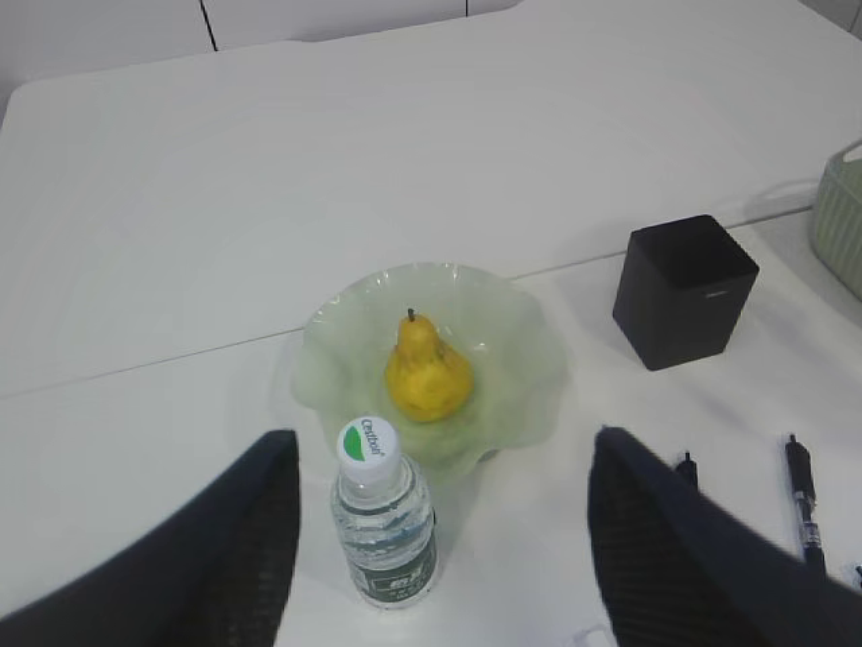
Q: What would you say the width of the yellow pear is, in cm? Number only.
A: 7.2
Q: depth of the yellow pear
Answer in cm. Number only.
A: 51.3
